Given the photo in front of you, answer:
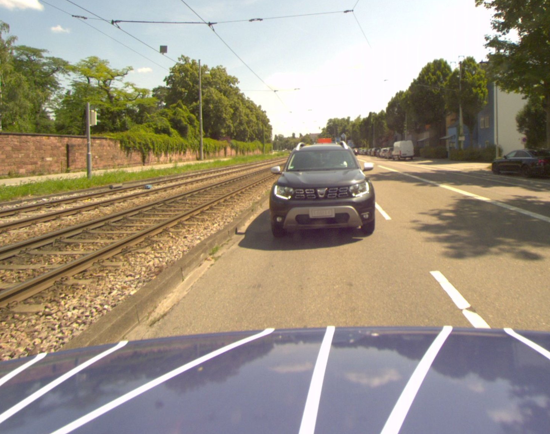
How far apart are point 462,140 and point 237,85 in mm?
48272

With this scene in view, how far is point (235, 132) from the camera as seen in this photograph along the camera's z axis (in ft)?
223

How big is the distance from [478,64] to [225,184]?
31.9m

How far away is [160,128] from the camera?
32856 mm

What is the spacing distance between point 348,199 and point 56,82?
78518 mm

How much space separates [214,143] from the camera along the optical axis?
46266 mm

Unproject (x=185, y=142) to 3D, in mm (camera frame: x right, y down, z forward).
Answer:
(-8738, -7615, 35853)

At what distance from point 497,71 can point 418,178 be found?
975cm

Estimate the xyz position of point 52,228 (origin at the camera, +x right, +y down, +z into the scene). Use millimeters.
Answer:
(-4809, 151, 8768)

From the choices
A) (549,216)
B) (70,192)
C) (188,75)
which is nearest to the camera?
(549,216)

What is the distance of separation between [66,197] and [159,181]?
6.11m

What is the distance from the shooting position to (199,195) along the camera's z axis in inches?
510

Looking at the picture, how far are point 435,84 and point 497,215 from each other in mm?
40114

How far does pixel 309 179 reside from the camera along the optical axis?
20.8ft

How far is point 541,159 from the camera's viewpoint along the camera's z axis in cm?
1407

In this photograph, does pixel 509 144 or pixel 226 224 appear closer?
pixel 226 224

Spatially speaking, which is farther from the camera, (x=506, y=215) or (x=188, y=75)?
(x=188, y=75)

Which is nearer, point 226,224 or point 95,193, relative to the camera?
point 226,224

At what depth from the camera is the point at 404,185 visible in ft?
44.2

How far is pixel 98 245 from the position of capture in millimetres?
7080

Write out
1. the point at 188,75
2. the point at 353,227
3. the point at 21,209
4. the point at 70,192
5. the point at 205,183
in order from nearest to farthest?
1. the point at 353,227
2. the point at 21,209
3. the point at 70,192
4. the point at 205,183
5. the point at 188,75

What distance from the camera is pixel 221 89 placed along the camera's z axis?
65791mm

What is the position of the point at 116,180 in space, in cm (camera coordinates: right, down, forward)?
(-652, -168, 1592)
